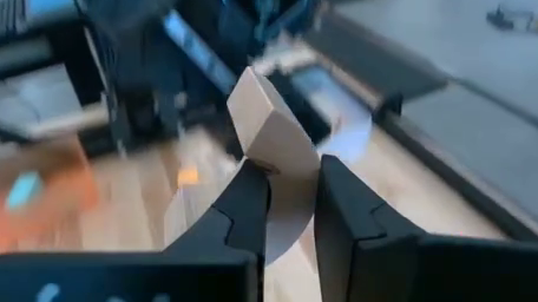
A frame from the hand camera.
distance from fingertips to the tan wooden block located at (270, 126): 0.019 m
